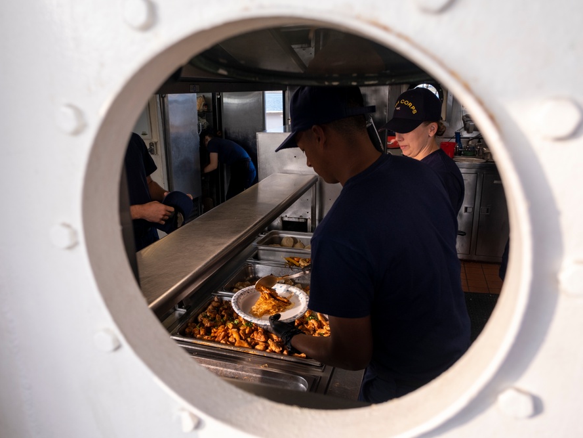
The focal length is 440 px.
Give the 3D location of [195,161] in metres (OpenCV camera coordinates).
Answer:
(-1.43, -0.85, 6.50)

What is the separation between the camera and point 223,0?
55cm

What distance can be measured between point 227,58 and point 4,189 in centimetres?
85

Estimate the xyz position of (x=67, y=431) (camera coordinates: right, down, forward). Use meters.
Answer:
(-0.45, 0.43, 0.88)

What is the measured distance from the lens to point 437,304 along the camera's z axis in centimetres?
150

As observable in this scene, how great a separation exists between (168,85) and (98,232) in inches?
36.2

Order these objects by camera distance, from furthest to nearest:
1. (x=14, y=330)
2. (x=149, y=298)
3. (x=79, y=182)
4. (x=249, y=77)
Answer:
(x=249, y=77)
(x=149, y=298)
(x=14, y=330)
(x=79, y=182)

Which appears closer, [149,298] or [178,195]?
[149,298]

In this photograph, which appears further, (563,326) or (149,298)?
(149,298)

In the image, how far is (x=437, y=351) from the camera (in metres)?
1.54

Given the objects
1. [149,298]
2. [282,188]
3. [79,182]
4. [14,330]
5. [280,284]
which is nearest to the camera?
[79,182]

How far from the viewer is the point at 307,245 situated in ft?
10.8

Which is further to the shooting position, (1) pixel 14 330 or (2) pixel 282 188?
(2) pixel 282 188

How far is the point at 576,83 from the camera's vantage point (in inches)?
19.2

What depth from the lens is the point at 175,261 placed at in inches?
62.6

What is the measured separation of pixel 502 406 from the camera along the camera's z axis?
0.61 m

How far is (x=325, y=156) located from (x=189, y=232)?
724 millimetres

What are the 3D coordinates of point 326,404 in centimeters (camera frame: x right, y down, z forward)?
(9, 48, 113)

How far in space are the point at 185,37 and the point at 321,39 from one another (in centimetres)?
132

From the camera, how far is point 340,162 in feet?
5.25

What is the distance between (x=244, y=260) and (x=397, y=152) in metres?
4.07

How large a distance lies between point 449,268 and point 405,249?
300 millimetres

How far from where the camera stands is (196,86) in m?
1.69
